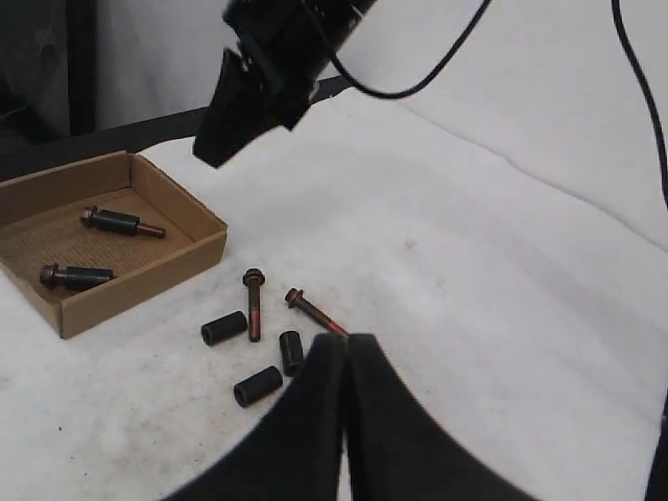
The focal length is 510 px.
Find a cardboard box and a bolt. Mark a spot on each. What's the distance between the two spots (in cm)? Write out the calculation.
Cardboard box: at (43, 232), depth ≈ 47.0 cm
Bolt: at (254, 279), depth ≈ 47.4 cm
Offset in the image plane ≈ 19.4 cm
Depth offset = 47.4 − 47.0 = 0.4 cm
Straight-line distance = √(offset in the image plane² + depth offset²) = √(19.4² + 0.4²) = 19.4 cm
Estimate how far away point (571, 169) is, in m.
0.748
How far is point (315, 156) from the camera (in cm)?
71.1
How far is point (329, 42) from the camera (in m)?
0.322
